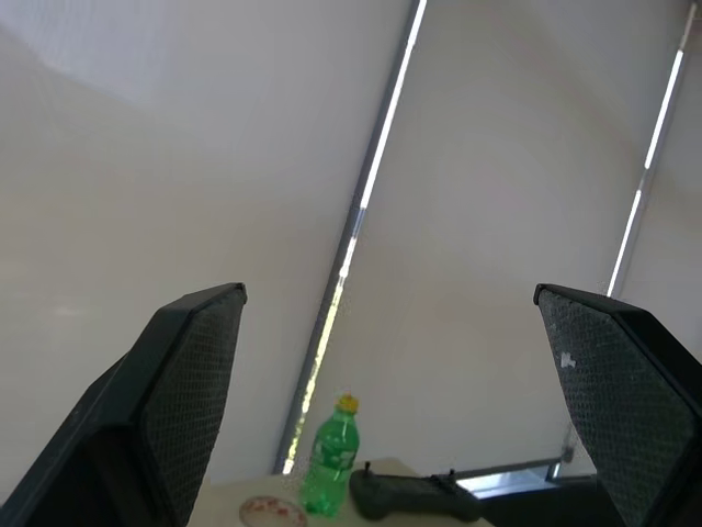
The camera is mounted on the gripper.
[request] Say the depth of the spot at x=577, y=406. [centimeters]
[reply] 8.6cm.
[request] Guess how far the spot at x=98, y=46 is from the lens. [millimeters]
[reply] 578mm.
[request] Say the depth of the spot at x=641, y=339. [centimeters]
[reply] 7.1cm.
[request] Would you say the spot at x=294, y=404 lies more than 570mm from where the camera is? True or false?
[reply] True.
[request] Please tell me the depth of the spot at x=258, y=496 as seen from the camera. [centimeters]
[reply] 54.7cm.
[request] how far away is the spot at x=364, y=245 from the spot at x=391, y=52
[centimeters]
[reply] 39.5cm.
